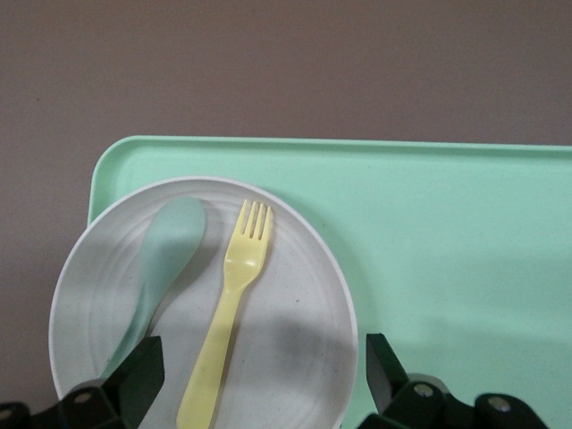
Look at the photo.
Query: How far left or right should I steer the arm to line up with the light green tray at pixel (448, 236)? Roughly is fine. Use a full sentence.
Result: The lateral move that lines the hand up with the light green tray at pixel (448, 236) is 11cm right.
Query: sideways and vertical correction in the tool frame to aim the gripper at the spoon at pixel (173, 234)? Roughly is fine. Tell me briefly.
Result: Go 6cm left and 4cm up.
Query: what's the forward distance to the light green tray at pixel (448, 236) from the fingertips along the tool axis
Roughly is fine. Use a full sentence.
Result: The remaining forward travel before the fingers are even with the light green tray at pixel (448, 236) is 5cm.
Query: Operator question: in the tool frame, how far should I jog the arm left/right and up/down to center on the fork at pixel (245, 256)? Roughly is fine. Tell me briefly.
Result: Shift 2cm left and 3cm up.
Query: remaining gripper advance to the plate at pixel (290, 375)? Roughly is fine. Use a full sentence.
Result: Along where the gripper points, the separation between its tips and the plate at pixel (290, 375) is 5cm.
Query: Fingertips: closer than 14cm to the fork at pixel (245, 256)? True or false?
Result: true
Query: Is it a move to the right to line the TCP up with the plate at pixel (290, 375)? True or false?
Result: true
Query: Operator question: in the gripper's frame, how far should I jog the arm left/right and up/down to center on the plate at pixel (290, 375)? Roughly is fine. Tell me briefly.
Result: It's 1cm right and 5cm down in the gripper's frame.
